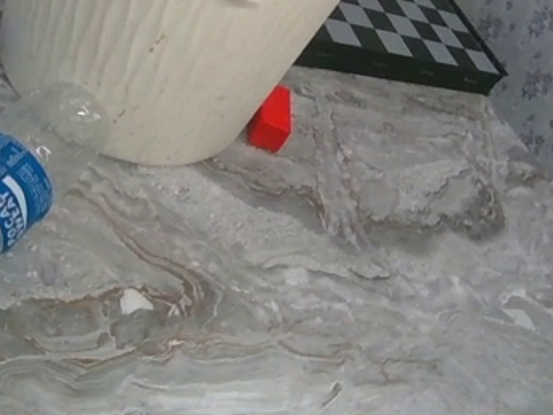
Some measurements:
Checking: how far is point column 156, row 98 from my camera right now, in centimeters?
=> It's roughly 43 centimeters from the lens.
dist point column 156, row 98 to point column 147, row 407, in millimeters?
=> Approximately 196 millimeters.
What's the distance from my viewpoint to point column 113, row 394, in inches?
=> Maybe 15 inches.
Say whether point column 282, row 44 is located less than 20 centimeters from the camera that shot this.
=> No.
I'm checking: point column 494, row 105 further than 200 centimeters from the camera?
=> No.
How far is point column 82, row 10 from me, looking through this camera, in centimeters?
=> About 38 centimeters.
